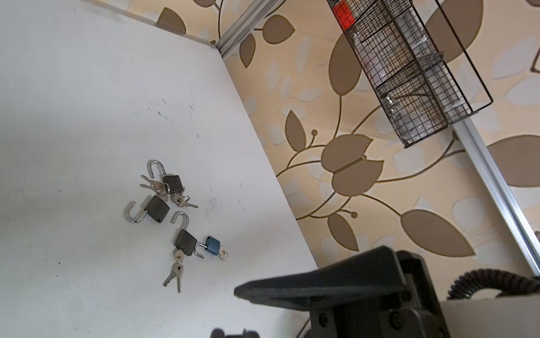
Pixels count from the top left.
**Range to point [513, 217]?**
Around 0.592 m.

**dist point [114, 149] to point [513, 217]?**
Around 0.741 m.

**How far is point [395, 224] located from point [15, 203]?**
Around 0.742 m.

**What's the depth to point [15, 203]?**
Around 0.271 m.

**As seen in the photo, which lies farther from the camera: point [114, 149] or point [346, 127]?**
Point [346, 127].

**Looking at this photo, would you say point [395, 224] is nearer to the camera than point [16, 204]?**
No.

